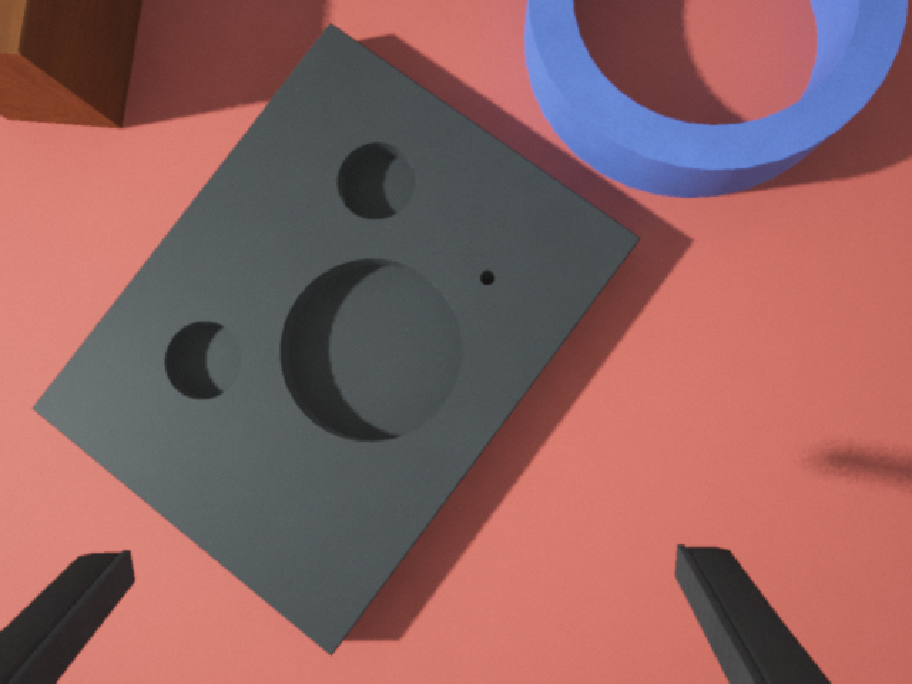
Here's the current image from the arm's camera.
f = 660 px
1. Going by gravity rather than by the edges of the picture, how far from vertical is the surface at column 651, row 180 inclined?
about 0°
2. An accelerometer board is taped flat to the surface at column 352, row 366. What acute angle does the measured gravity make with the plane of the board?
about 90°
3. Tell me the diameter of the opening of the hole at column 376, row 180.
about 23 mm
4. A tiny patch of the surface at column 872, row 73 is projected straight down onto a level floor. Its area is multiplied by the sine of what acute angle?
about 90°
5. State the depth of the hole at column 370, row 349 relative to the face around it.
about 9 mm
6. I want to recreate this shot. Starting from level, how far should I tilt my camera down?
about 83°
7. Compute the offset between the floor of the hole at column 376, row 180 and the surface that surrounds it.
about 9 mm
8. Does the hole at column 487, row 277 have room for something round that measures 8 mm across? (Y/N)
N
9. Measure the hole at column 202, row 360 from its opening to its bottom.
about 7 mm
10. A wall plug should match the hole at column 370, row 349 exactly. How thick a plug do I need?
about 52 mm
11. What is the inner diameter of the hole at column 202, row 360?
about 23 mm
